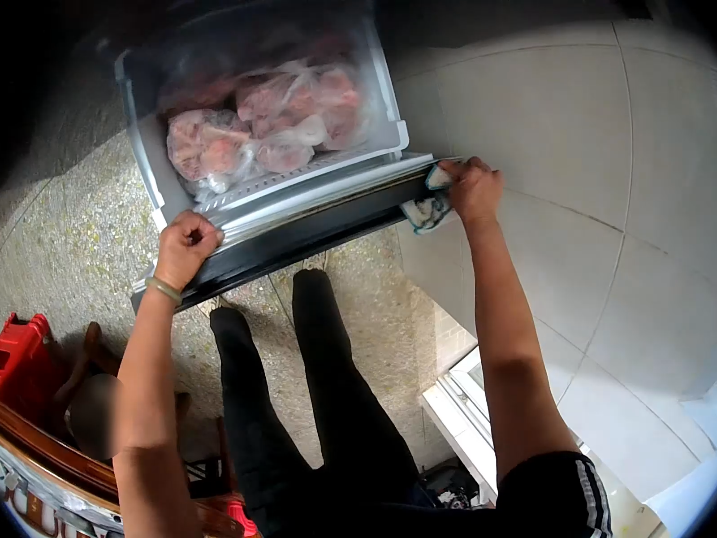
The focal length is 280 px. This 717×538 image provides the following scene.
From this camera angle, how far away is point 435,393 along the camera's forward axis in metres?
1.55

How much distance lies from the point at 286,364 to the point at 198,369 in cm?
40.1

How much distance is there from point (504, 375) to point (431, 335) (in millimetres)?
1166

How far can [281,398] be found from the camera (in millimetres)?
1219

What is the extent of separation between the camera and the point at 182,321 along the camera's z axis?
2.912ft

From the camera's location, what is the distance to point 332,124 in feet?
1.37

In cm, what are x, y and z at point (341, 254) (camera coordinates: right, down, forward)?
(-6.2, -5.3, 100.4)

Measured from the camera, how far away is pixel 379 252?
3.495ft

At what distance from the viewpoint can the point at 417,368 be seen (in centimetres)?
147.8

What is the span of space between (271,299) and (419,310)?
2.260 feet

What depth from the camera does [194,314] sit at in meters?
0.90

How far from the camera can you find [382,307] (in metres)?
1.20

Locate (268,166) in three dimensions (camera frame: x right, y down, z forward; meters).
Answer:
(-0.157, -0.179, 0.440)

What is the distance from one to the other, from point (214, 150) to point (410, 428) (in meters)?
2.01

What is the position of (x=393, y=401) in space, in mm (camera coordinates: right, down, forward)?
(219, 808, 1537)

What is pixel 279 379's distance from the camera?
1154 millimetres
